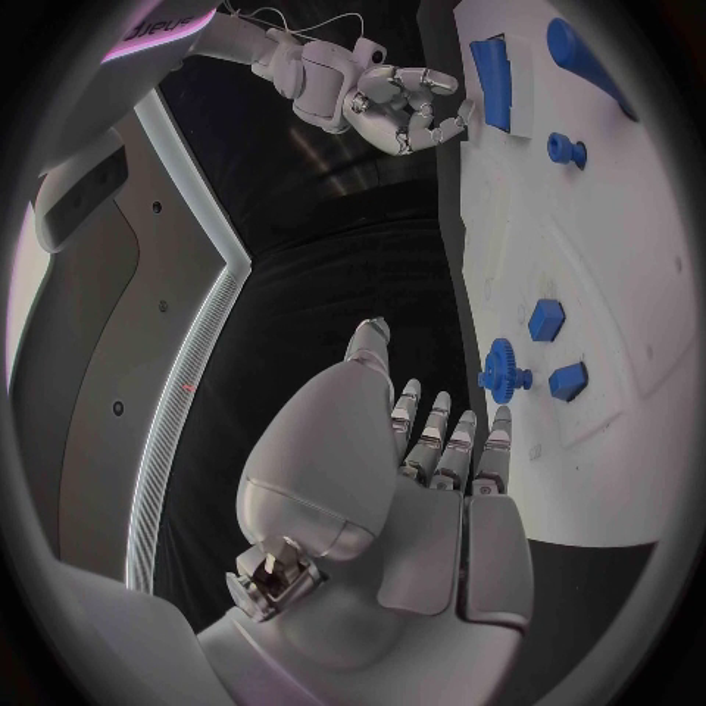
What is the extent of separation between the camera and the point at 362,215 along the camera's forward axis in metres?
1.231

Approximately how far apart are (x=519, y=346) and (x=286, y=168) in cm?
147.5

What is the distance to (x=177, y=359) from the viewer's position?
99.8 centimetres

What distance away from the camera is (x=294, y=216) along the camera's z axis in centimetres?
130.2

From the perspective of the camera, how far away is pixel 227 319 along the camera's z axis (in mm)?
1276

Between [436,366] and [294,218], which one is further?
[294,218]

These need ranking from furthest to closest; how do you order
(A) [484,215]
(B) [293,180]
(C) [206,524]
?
(B) [293,180]
(C) [206,524]
(A) [484,215]

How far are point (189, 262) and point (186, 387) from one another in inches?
27.06

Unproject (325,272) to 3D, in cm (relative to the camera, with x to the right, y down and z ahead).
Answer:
(-16.3, -37.7, 108.6)

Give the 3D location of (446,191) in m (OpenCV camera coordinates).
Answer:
(0.250, -0.358, 0.438)

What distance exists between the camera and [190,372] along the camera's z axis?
3.413 ft

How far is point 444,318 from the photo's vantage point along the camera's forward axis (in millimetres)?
689

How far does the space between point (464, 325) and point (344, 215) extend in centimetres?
115.6

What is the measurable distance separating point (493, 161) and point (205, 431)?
1.256 m

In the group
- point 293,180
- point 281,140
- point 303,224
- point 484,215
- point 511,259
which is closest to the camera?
point 511,259

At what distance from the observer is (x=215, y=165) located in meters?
1.007

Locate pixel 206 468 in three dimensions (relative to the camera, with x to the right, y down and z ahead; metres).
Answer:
(-0.696, 0.424, 0.730)

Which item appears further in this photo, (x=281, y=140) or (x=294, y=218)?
(x=294, y=218)

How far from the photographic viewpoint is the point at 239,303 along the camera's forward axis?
4.332 ft

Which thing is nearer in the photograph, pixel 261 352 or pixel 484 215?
pixel 484 215

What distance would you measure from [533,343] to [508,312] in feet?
0.196

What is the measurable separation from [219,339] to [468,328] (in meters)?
1.426

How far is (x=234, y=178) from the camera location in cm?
109.5
